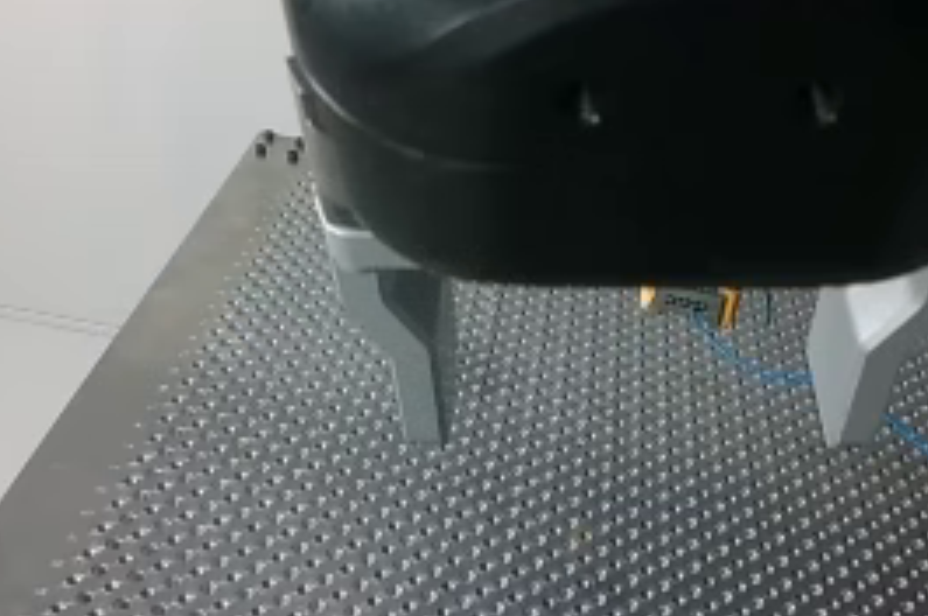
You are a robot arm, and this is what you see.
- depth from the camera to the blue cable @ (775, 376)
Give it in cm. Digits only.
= 86.4
